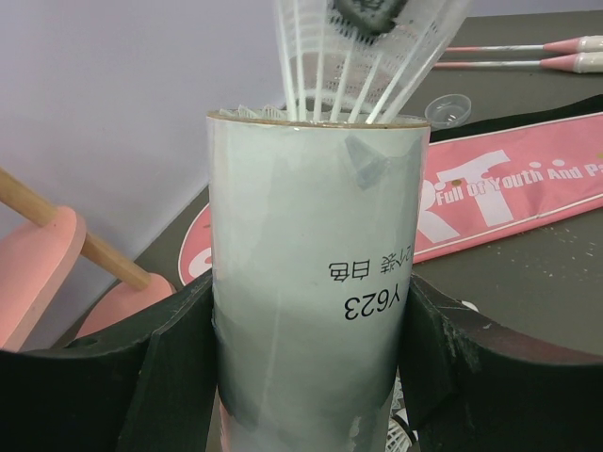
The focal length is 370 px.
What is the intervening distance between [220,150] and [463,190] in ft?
1.326

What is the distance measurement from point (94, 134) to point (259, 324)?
623 millimetres

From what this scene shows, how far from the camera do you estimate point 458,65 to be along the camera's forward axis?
60.3cm

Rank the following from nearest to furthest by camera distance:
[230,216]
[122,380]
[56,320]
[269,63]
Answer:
1. [122,380]
2. [230,216]
3. [56,320]
4. [269,63]

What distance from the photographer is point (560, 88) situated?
49.0 cm

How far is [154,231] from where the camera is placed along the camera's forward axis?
0.691 m

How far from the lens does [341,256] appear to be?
8.2cm

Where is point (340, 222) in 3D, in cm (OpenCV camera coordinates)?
(0.7, -0.1, 7.9)

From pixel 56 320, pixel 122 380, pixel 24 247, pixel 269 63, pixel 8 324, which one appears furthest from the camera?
pixel 269 63

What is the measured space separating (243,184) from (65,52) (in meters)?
0.613

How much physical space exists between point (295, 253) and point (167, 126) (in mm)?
658

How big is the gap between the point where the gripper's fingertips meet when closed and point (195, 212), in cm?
56.2

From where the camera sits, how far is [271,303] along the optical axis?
88 mm

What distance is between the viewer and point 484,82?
56.0 cm

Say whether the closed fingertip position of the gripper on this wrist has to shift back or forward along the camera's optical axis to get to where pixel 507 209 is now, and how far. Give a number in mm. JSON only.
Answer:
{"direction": "forward", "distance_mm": 250}

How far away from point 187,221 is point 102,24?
1.084 ft

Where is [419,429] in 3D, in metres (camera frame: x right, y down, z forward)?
(0.033, 0.059, 0.105)

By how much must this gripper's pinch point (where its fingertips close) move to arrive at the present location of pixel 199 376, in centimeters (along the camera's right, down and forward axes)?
(-3.2, 2.4, -4.3)

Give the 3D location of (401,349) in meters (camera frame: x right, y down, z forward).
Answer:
(0.033, 0.042, 0.125)

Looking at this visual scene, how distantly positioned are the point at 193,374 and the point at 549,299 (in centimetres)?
35.7

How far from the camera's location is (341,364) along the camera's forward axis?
0.094 meters

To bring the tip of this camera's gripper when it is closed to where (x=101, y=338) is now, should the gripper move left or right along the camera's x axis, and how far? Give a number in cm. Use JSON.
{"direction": "left", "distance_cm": 4.4}

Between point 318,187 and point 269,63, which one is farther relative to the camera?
point 269,63

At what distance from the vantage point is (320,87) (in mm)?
83

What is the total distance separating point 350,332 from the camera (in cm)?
9.1

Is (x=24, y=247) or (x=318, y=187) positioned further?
(x=24, y=247)

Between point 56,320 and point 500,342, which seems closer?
point 500,342
